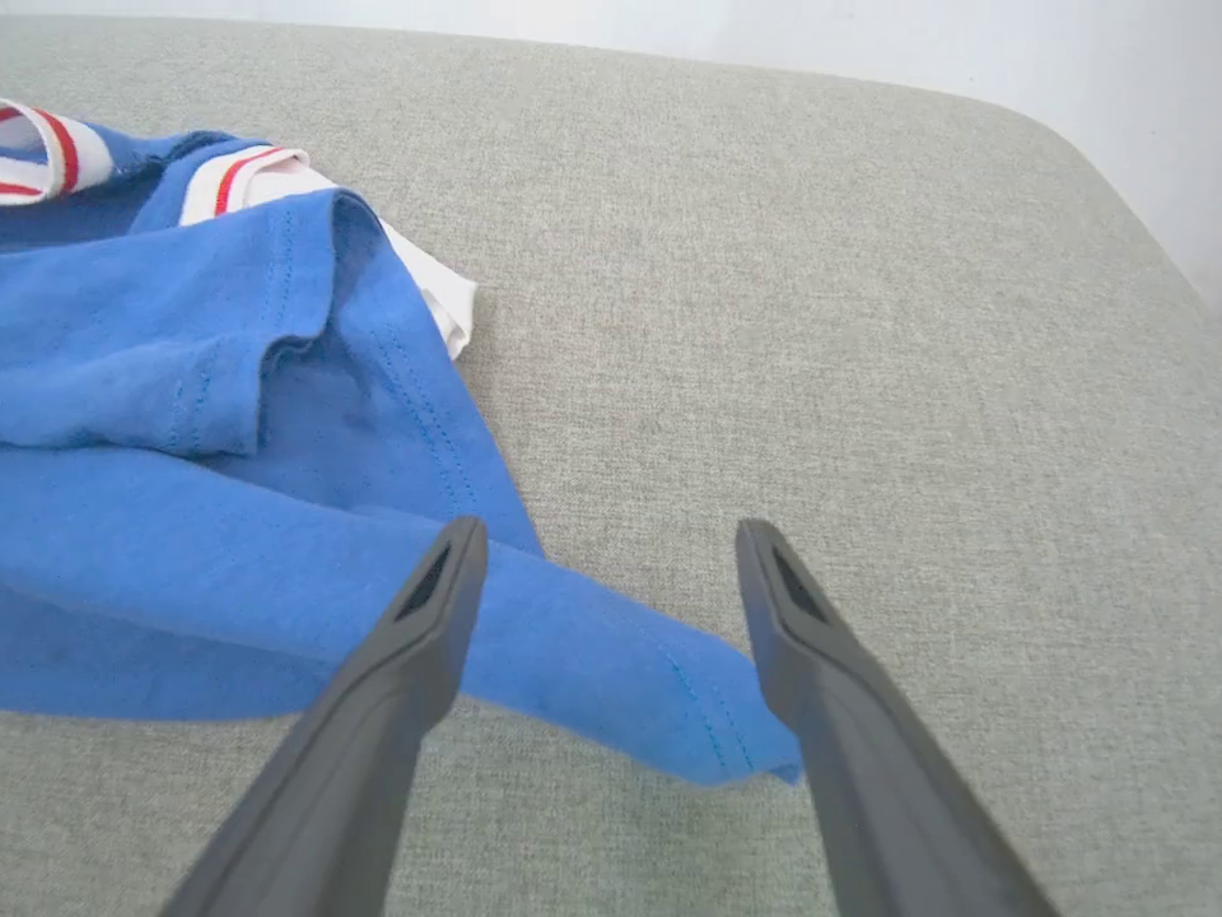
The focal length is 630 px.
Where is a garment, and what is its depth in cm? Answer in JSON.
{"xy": [150, 447], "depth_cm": 14.0}
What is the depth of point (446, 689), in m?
0.085
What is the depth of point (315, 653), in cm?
12.6
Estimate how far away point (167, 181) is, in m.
0.206
